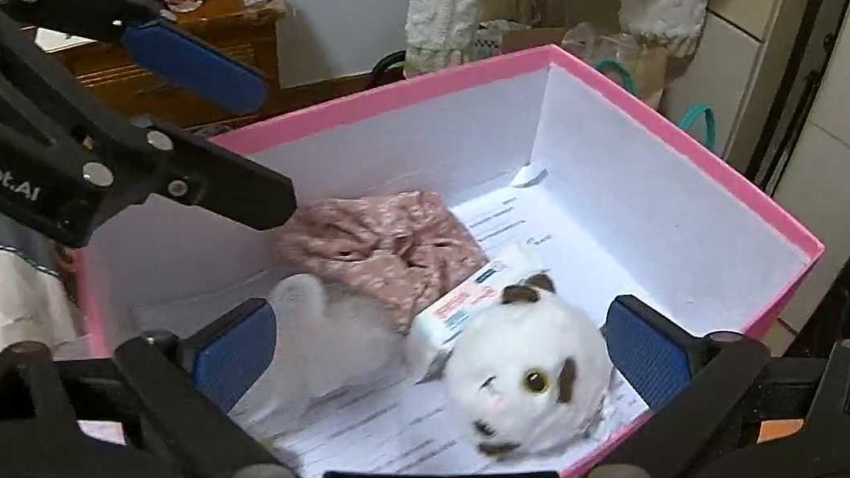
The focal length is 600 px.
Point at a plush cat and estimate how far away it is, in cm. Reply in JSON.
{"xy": [529, 371], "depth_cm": 23.8}
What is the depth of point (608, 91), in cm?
33.8
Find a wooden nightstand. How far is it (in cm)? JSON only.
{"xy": [241, 31], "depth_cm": 102.3}
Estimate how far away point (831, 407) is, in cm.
6.6
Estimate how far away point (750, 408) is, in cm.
7.9
